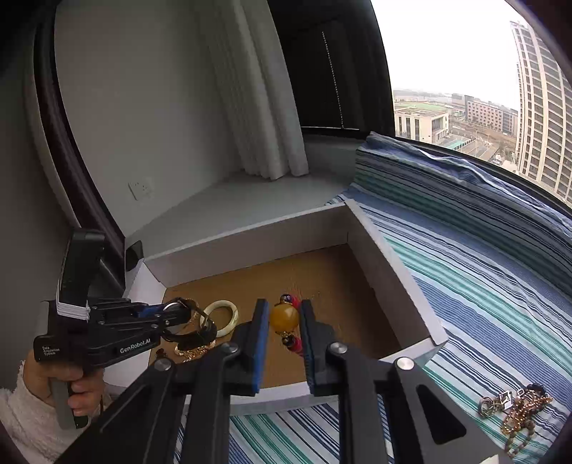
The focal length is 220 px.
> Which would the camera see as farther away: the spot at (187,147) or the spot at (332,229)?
spot at (187,147)
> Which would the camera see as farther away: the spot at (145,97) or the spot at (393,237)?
spot at (145,97)
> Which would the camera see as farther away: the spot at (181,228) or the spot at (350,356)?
spot at (181,228)
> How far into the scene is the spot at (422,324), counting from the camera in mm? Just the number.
195
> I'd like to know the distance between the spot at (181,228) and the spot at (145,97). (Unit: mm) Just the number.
587
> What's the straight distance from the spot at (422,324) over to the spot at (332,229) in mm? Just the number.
268
